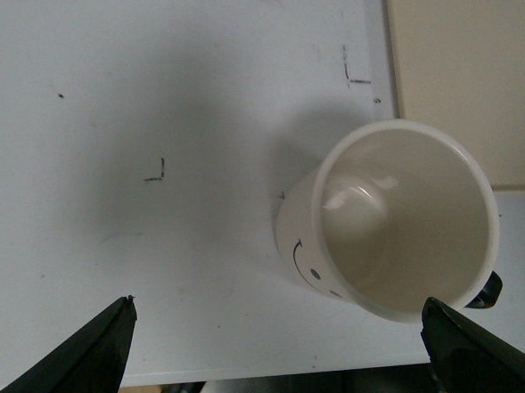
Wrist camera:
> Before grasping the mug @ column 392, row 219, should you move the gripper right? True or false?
true
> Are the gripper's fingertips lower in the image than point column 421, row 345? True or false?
false
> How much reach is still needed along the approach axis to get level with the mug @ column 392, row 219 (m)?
0.131 m
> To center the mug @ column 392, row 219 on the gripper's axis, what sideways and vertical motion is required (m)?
right: 0.096 m; down: 0.052 m
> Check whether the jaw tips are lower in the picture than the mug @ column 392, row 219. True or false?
true
